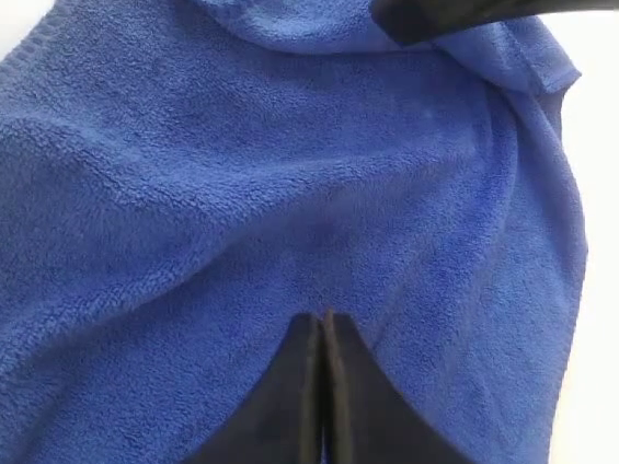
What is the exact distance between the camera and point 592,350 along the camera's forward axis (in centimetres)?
27.3

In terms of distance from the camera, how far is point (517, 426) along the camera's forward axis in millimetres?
210

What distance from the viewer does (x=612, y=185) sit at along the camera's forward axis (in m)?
0.312

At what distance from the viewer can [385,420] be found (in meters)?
0.077

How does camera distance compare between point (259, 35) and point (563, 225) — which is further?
point (563, 225)

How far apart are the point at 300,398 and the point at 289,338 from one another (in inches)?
0.81

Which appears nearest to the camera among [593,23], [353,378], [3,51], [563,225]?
[353,378]

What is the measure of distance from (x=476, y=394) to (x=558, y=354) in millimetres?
53

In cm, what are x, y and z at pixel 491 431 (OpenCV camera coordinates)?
(6.7, 7.3, 20.3)

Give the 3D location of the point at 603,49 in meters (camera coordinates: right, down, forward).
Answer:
(0.186, -0.116, 0.340)

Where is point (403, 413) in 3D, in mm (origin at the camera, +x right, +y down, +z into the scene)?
(14, 26, 79)

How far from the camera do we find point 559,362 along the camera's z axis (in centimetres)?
23.1

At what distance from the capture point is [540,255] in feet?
0.808

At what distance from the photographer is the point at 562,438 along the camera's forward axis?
0.250 metres

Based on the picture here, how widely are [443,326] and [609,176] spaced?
0.182 m

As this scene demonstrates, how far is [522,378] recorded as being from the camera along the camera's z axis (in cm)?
21.8

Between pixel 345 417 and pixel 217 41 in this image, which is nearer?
pixel 345 417

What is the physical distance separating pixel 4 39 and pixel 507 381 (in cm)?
21.7

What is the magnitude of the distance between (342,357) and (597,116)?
29.5 cm

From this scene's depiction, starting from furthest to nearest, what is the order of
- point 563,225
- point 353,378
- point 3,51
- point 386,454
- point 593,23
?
point 593,23 > point 563,225 > point 3,51 > point 353,378 > point 386,454

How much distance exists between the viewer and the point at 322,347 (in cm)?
9.9

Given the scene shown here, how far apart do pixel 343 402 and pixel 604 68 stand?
0.336 m

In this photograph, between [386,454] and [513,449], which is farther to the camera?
[513,449]
